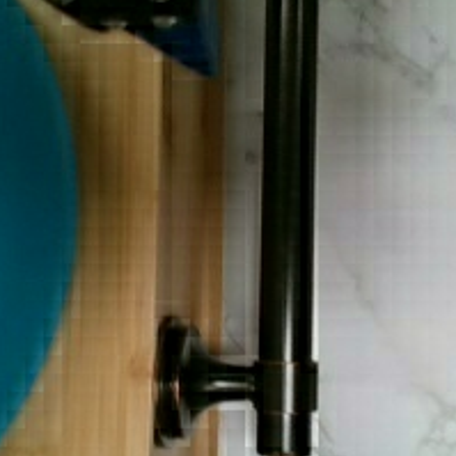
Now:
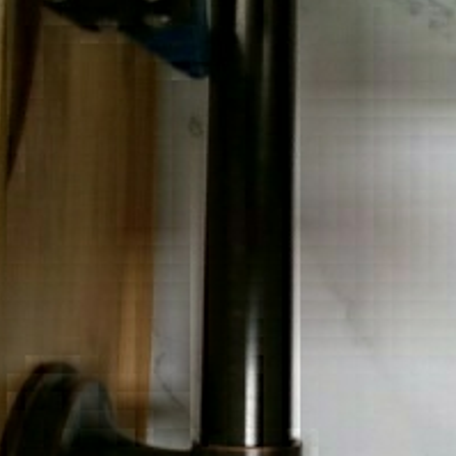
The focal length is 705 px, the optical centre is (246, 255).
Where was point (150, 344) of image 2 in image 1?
[220, 307]
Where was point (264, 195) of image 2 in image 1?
[296, 215]
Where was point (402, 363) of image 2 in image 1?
[394, 319]
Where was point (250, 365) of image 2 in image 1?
[288, 308]
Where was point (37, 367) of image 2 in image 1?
[166, 317]
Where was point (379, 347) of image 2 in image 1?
[378, 309]
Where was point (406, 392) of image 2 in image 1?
[397, 340]
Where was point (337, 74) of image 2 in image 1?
[350, 117]
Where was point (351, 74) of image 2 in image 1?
[360, 117]
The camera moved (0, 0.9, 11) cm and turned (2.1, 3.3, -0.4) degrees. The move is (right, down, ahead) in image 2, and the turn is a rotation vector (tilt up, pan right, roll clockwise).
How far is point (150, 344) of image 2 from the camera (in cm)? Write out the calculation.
Match in image 1: (220, 307)
Lens distortion: small
Without the rotation = (220, 307) rotated by (-2.1, -3.3, 0.4) degrees = (179, 333)
Shift in x = 179 - 150 = 29 px
Pixels from centre = 179 - 246 = -67 px
Depth = (focal length · move right - pixels from centre · move ahead) / shift = (705 · 0 - (-67) · 11) / 29 = (0 - (-737)) / 29 = 737 / 29 = 25.4 cm
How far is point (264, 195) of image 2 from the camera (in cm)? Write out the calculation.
Match in image 1: (296, 215)
Lens distortion: small
Without the rotation = (296, 215) rotated by (-2.1, -3.3, 0.4) degrees = (255, 241)
Shift in y = 241 - 195 = 46 px
Pixels from centre = 241 - 255 = -14 px
Depth = (focal length · move down - pixels from centre · move ahead) / shift = (705 · 0.9 - (-14) · 11) / 46 = (634.5 - (-154)) / 46 = 788.5 / 46 = 17.1 cm
